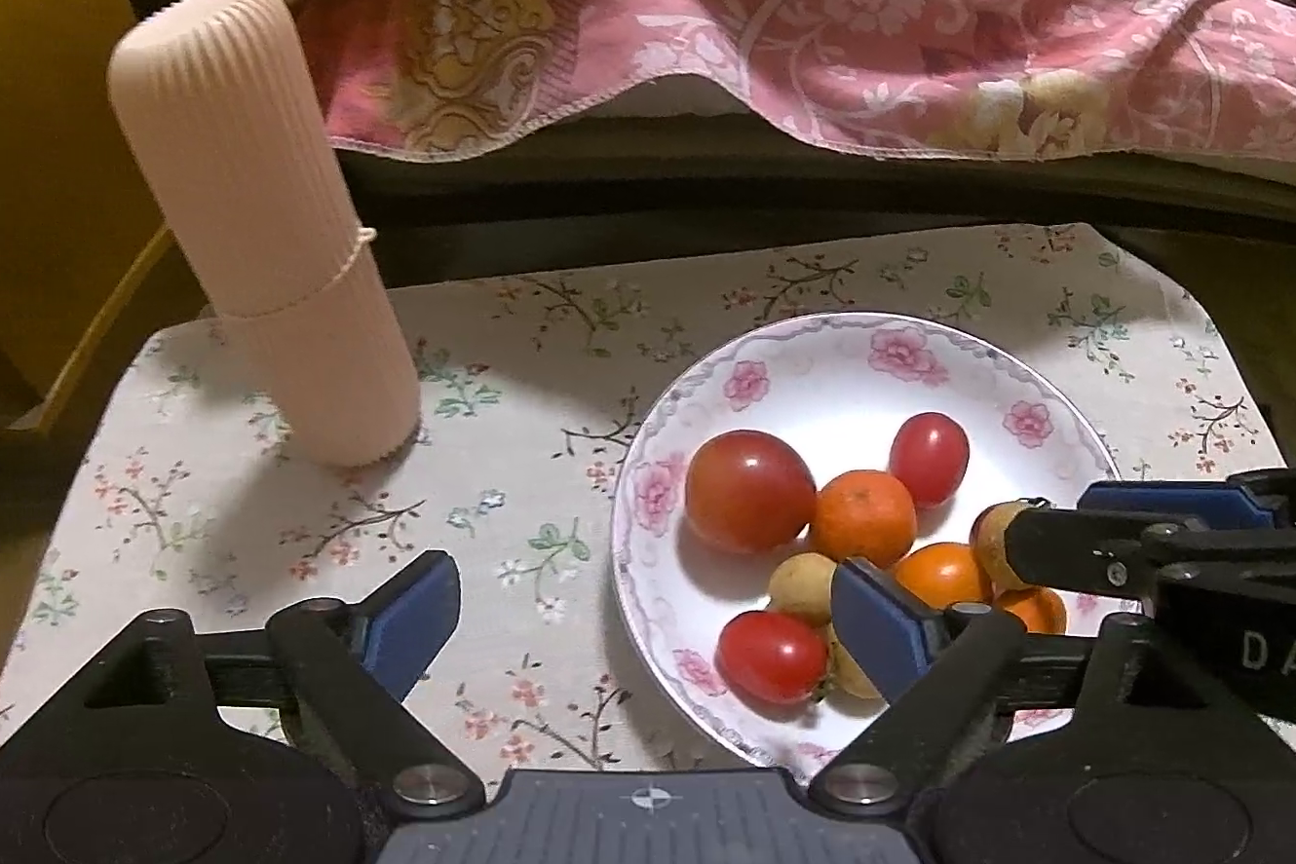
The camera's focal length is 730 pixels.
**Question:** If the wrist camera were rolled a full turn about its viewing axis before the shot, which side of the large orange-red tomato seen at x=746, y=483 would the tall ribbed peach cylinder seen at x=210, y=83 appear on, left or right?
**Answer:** left

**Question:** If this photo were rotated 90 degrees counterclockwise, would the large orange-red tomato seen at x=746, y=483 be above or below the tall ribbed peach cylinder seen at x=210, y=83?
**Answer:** above

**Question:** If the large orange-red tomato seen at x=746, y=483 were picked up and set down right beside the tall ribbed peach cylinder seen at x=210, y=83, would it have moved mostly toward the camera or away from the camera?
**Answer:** toward the camera

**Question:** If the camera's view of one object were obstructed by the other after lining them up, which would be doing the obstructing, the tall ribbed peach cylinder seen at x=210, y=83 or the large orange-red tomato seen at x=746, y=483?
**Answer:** the tall ribbed peach cylinder

